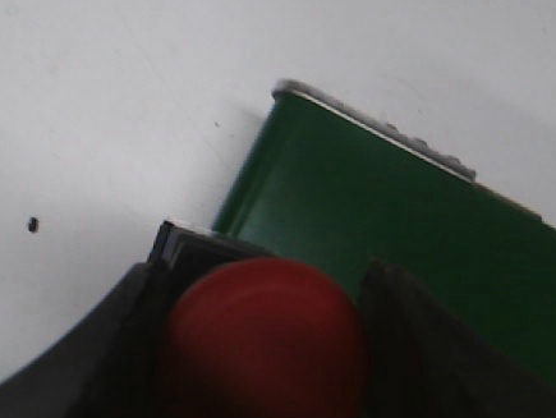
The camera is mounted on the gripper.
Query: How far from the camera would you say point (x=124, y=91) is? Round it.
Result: 27 cm.
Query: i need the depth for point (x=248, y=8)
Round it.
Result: 29 cm.
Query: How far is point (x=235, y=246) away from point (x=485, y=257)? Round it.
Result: 12 cm.
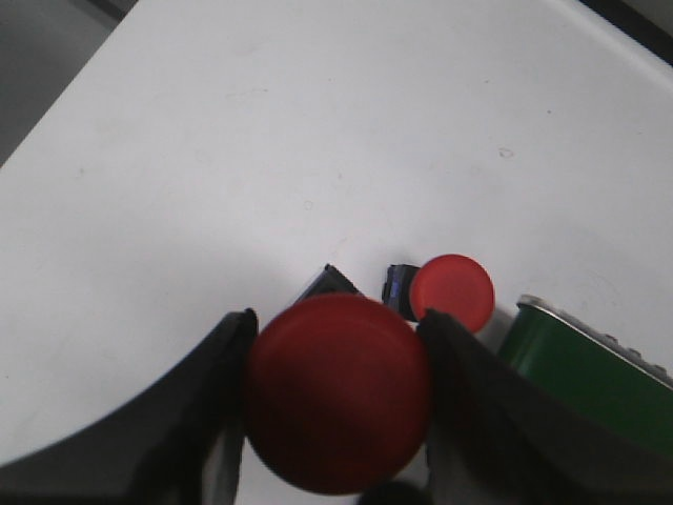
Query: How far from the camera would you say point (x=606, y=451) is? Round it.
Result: 7 cm.
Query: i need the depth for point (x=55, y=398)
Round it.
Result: 27 cm.
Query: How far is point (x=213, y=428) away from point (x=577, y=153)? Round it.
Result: 30 cm.
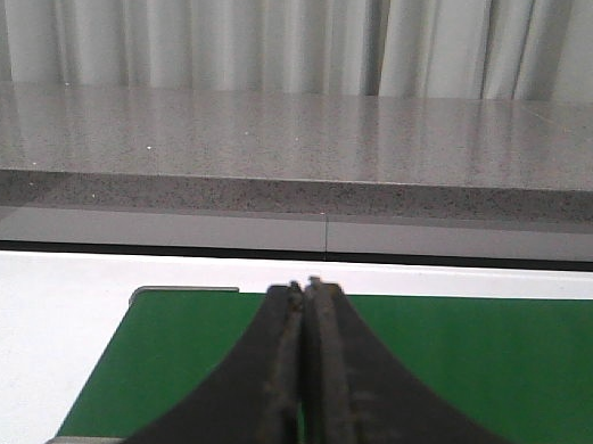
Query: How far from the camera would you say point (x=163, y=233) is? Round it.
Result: 63 cm.
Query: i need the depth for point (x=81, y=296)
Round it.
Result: 54 cm.
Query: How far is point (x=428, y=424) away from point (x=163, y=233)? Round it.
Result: 58 cm.
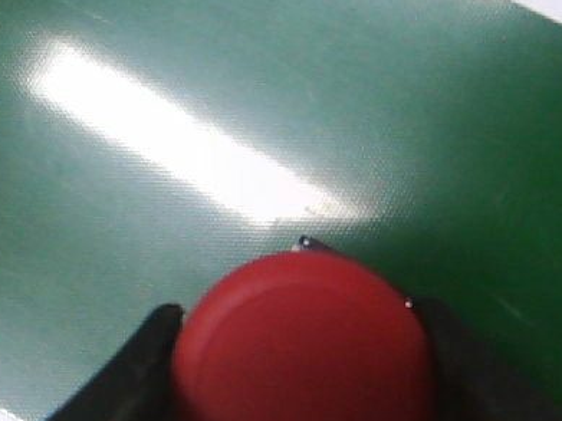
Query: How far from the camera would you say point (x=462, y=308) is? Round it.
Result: 17 cm.
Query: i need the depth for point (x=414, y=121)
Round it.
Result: 17 cm.
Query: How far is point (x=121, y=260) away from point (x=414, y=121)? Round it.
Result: 8 cm.
